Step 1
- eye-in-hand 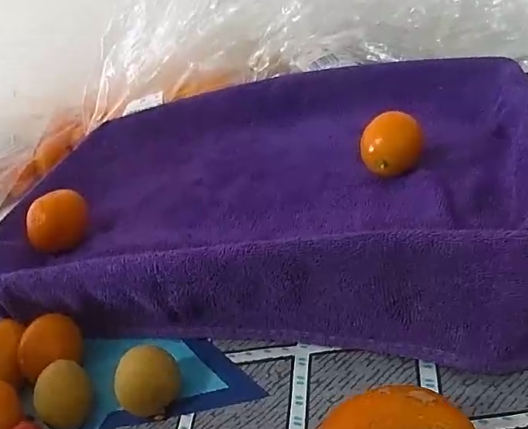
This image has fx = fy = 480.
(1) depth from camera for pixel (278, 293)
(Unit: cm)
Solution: 16.1 centimeters
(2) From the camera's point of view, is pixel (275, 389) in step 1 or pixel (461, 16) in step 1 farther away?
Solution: Pixel (461, 16) in step 1
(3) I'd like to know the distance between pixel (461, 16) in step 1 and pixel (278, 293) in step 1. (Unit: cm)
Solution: 32.1 centimeters
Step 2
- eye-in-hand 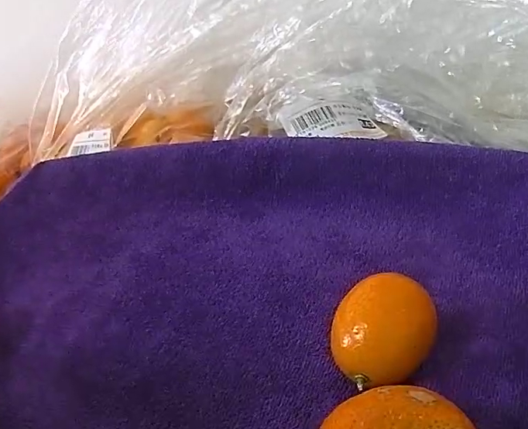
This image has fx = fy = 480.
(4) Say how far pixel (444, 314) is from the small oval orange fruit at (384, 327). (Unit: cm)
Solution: 4.1 centimeters
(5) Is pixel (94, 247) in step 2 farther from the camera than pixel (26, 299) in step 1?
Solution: Yes
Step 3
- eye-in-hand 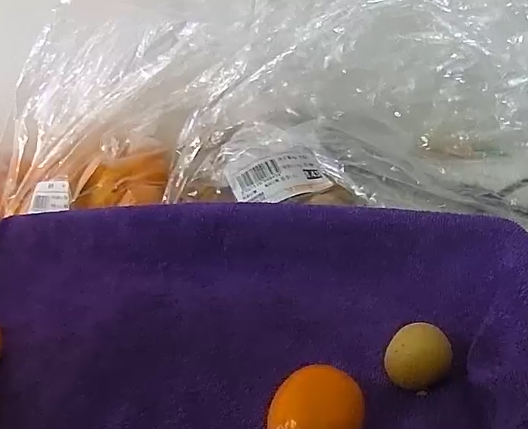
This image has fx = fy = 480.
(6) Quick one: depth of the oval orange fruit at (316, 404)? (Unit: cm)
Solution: 14.0 centimeters
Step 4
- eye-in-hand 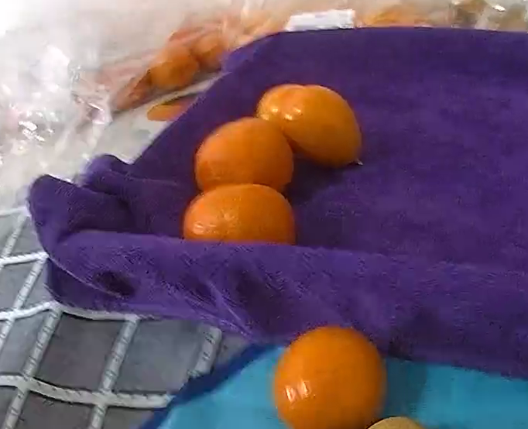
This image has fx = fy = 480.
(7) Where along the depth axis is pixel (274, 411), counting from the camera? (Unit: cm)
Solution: 14.0 centimeters
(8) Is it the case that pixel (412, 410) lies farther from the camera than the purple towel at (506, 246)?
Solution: No
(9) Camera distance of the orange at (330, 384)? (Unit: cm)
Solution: 11.6 centimeters
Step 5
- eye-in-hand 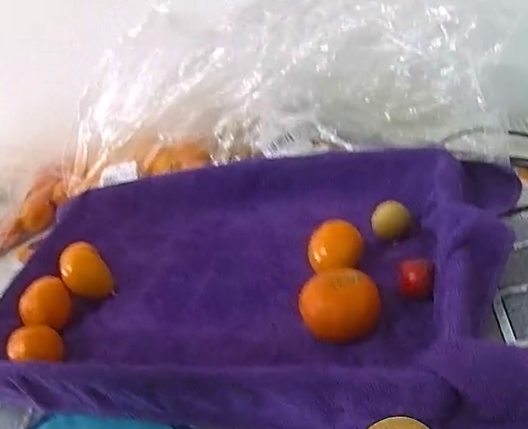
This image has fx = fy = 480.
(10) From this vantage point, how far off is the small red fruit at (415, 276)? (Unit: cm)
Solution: 24.5 centimeters
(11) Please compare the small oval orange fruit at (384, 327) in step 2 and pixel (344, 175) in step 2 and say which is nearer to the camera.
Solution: The small oval orange fruit at (384, 327) in step 2
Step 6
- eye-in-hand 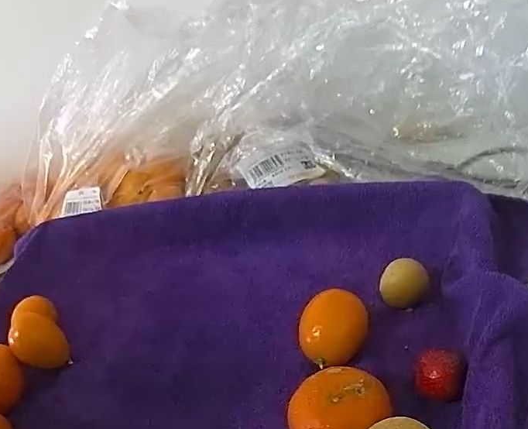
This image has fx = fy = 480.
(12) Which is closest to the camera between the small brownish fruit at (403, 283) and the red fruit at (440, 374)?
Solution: The red fruit
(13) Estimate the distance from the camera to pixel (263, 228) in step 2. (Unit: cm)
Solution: 23.0 centimeters
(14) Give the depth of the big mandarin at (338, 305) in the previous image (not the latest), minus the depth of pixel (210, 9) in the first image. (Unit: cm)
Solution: -20.4 centimeters
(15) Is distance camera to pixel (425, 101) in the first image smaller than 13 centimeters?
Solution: No
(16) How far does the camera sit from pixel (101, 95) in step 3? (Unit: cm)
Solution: 34.9 centimeters
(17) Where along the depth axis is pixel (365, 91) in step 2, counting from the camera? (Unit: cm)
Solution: 25.1 centimeters
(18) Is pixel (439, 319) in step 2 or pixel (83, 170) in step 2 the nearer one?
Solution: Pixel (439, 319) in step 2
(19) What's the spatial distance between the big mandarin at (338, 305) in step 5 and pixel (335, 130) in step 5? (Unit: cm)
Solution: 20.3 centimeters
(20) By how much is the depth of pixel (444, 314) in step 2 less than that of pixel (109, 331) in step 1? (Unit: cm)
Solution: 4.8 centimeters
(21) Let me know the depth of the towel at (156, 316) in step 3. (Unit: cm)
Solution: 23.5 centimeters
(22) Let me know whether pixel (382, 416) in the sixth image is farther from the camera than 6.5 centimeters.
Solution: Yes
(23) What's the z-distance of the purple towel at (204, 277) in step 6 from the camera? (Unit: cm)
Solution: 30.0 centimeters
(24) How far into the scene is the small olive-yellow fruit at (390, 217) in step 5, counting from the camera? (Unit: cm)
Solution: 29.6 centimeters
